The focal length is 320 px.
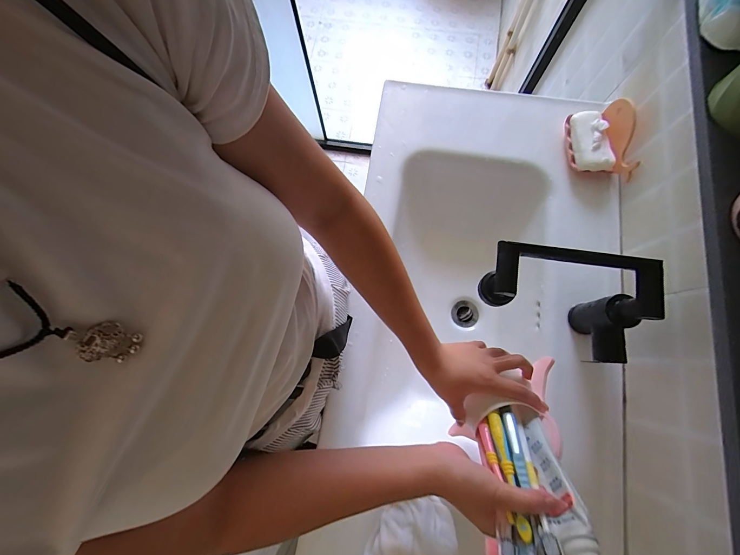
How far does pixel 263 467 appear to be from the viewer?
32.6 cm

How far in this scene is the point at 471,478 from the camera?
0.335m

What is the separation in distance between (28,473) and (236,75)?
20.4cm

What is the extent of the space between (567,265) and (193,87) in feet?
1.943

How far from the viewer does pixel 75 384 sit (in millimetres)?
140

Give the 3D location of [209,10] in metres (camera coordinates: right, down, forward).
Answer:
(-0.076, -0.126, 0.152)

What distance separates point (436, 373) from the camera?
15.92 inches

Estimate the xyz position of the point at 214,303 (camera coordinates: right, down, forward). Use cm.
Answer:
(-8.7, 1.5, 17.9)

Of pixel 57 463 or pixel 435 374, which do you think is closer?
pixel 57 463

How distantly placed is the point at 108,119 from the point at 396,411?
1.952 ft

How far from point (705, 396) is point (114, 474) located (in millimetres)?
585

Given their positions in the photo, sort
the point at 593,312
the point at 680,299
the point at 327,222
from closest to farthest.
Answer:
the point at 327,222
the point at 680,299
the point at 593,312

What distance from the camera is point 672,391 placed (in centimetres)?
43.9

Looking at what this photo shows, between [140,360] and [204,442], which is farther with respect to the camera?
[204,442]

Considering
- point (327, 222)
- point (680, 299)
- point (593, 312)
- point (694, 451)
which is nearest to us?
point (327, 222)

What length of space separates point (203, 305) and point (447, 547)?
47.6 centimetres

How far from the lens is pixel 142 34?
13.6cm

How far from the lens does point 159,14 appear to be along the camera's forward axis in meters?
0.137

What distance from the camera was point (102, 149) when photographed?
128mm

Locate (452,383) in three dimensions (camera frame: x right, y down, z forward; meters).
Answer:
(0.104, 0.133, 0.406)

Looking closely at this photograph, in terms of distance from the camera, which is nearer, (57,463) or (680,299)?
(57,463)

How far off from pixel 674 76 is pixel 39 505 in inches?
32.45

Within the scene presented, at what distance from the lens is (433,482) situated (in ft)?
1.109
